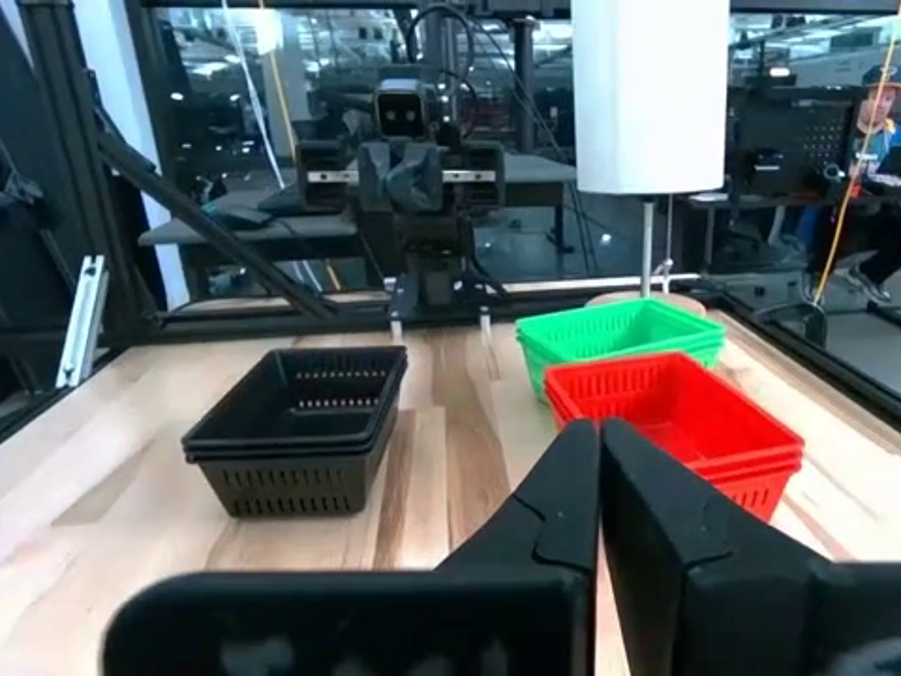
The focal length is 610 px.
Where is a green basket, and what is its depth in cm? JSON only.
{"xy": [633, 327], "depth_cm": 60.3}
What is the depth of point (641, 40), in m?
0.561
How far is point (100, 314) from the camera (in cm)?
64.4
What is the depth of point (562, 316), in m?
0.565
